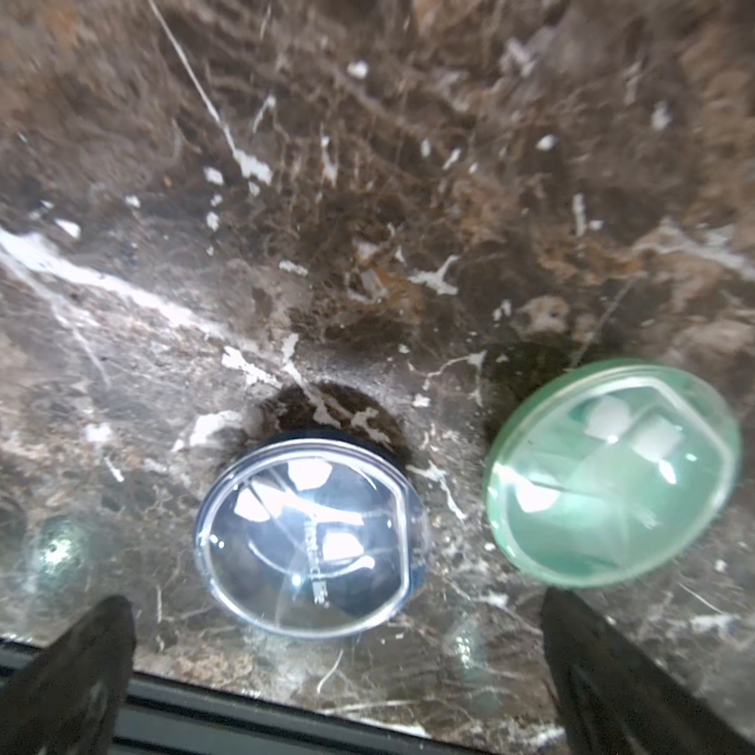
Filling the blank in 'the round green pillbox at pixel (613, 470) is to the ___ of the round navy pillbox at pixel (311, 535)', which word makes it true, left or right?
right

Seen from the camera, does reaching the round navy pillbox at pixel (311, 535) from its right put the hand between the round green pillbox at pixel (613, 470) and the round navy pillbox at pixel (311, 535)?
yes

